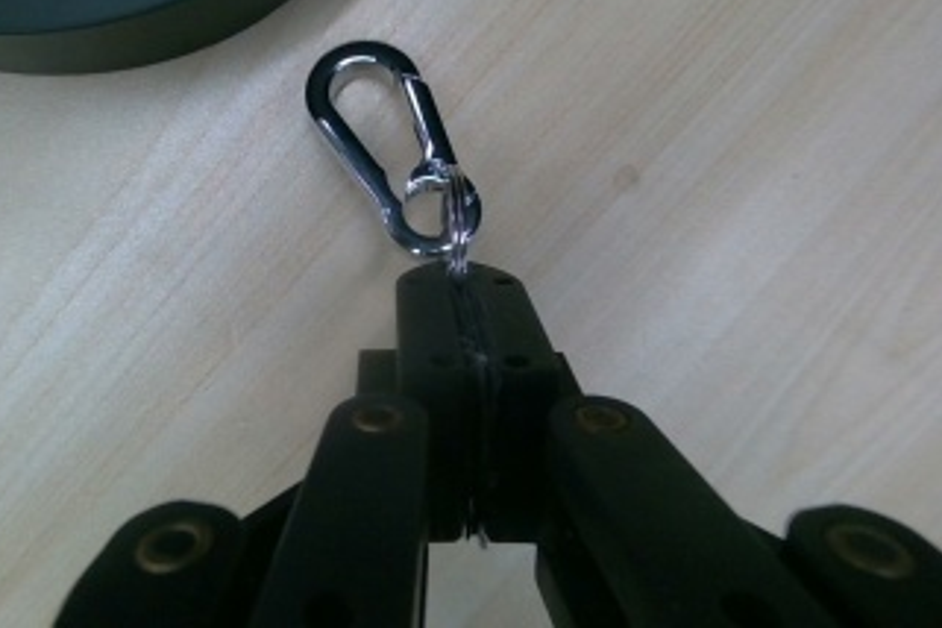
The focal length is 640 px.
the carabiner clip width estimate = 2.1 cm
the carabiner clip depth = 13.0 cm
